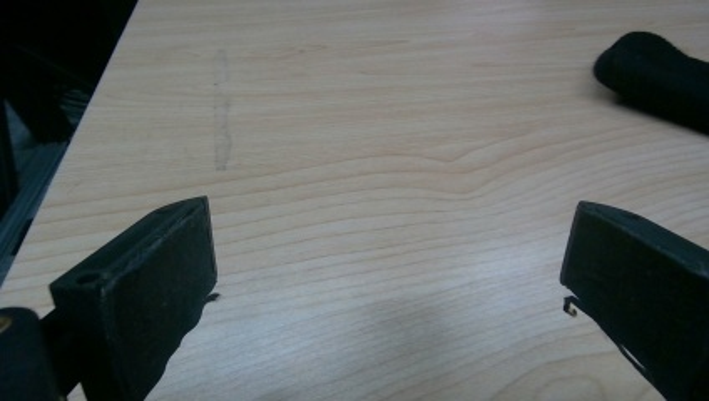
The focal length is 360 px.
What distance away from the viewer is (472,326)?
0.132m

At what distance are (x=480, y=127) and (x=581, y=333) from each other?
132mm

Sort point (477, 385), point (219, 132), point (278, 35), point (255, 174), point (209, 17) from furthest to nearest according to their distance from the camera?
point (209, 17) → point (278, 35) → point (219, 132) → point (255, 174) → point (477, 385)

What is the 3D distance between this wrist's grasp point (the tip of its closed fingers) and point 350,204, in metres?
0.062

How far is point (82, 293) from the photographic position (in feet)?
0.178

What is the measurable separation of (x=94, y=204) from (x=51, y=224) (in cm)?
1.8

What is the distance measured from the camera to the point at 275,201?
0.569ft

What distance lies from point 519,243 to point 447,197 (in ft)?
0.127

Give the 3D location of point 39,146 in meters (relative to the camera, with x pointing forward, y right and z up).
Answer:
(1.012, -0.887, 0.154)

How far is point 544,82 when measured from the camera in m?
0.270

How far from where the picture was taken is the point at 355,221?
16.6cm

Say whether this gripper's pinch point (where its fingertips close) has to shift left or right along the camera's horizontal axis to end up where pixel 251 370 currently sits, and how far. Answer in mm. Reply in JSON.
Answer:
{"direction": "left", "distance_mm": 44}

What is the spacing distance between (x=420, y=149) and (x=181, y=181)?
0.128m

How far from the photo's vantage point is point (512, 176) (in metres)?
0.192

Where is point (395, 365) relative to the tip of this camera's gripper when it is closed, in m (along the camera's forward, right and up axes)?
(0.008, 0.004, -0.048)

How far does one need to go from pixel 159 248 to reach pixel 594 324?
14.7 cm

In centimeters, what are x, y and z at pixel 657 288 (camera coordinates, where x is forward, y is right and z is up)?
(6.7, 5.6, -1.6)

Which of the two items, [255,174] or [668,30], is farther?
[668,30]

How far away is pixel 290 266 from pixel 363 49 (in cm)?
22.0

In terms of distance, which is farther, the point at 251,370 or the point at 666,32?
the point at 666,32

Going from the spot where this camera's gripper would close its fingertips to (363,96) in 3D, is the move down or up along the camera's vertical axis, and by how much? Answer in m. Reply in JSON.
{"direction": "up", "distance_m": 0.079}

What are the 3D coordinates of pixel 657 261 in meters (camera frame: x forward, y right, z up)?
(0.067, 0.056, -0.011)

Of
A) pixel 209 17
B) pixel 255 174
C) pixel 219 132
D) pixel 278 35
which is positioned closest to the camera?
pixel 255 174

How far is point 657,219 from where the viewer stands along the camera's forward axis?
0.173m

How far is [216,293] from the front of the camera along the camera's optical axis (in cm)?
13.8

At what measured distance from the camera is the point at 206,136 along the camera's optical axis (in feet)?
0.688

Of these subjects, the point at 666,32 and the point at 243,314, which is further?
the point at 666,32
